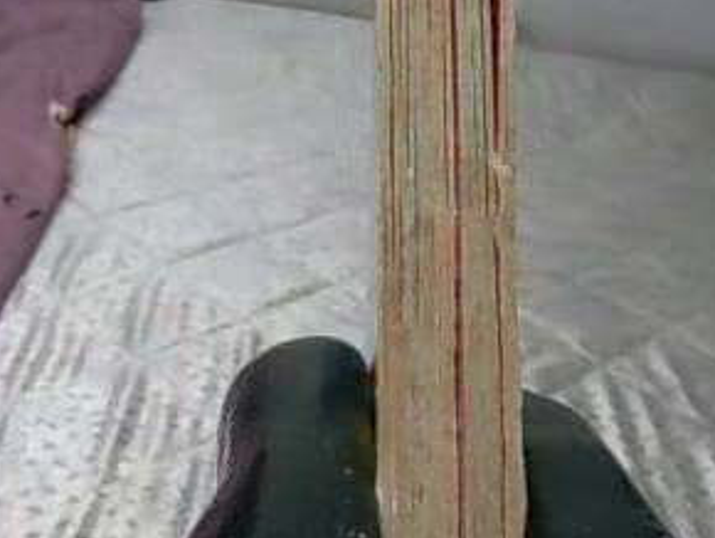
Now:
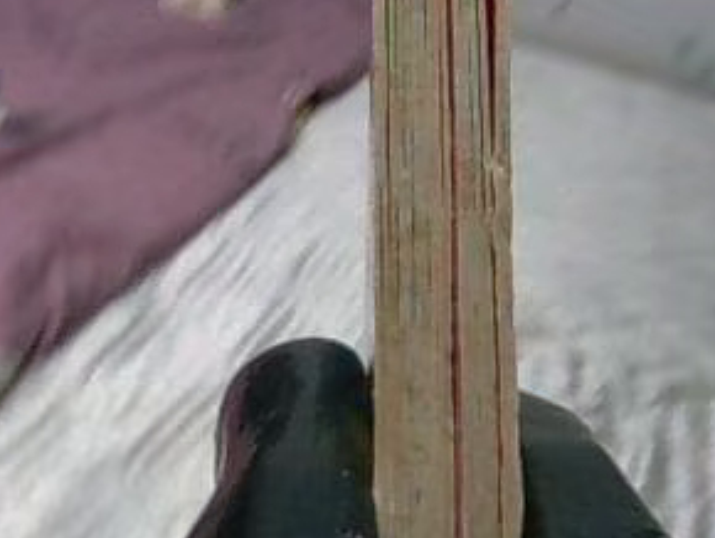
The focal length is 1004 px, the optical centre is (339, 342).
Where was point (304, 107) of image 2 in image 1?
[71, 126]
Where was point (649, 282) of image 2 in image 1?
hidden
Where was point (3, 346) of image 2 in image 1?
out of view
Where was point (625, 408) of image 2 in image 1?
hidden
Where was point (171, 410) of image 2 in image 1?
out of view
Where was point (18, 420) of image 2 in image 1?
out of view
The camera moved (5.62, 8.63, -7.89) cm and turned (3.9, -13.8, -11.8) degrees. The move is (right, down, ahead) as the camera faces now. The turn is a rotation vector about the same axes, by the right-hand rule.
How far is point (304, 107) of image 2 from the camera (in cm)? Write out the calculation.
Match in image 1: (71, 126)
Lens distortion: small
Without the rotation = (71, 126) rotated by (-3.9, 13.8, 11.8) degrees = (360, 178)
Parallax in y = 178 − 107 = 71 px
Pixels from centre = 178 − 342 = -164 px
Depth = (focal length × move down − pixels from centre × move ahead) / parallax = (1004 × 8.63 − (-164) × (-7.89)) / 71 = (8664.52 − 1293.96) / 71 = 7370.56 / 71 = 103.8 cm
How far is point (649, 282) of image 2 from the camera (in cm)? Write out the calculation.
Match in image 1: hidden, so can't triangulate
Depth ≈ 88.3 cm
